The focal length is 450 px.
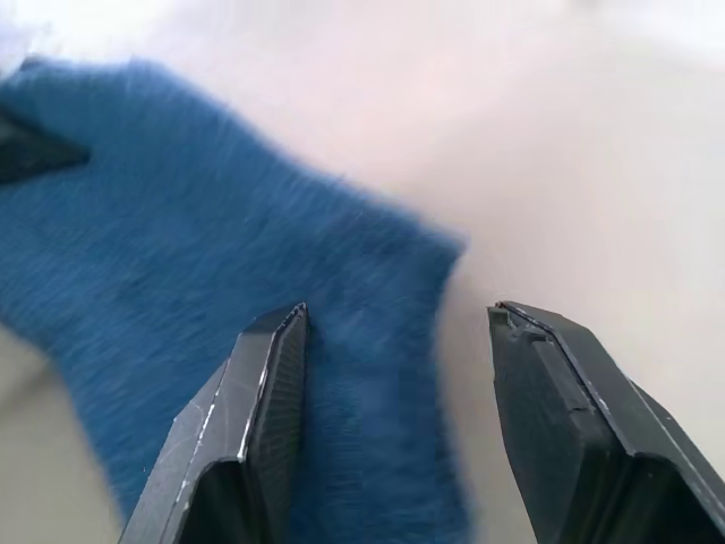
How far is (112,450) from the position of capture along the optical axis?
91 mm

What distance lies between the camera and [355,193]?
0.386 feet

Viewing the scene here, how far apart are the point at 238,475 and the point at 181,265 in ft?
0.215

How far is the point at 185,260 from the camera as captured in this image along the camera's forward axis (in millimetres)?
111

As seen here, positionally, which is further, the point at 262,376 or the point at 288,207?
the point at 288,207

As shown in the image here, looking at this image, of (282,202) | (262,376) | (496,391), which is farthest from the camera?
(282,202)

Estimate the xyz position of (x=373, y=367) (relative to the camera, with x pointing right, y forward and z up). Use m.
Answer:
(0.004, 0.096, -0.021)

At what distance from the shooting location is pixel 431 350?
0.334 feet

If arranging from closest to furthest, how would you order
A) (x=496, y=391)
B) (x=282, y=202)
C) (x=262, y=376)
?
(x=262, y=376)
(x=496, y=391)
(x=282, y=202)

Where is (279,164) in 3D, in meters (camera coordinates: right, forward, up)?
(-0.022, 0.125, 0.030)

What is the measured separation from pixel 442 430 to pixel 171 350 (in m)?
0.062

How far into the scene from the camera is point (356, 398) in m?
0.092

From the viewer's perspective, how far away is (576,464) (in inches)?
2.36

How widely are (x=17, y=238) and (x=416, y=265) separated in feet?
0.332

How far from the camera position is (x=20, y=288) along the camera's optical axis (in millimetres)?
106

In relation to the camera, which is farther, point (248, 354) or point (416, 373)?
point (416, 373)

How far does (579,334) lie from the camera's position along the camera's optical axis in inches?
2.95

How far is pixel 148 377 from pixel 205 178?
56 millimetres

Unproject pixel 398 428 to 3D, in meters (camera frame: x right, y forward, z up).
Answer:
(0.008, 0.090, -0.032)

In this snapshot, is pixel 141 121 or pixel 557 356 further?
pixel 141 121

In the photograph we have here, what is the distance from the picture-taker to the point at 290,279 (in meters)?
0.108

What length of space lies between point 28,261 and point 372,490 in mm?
98
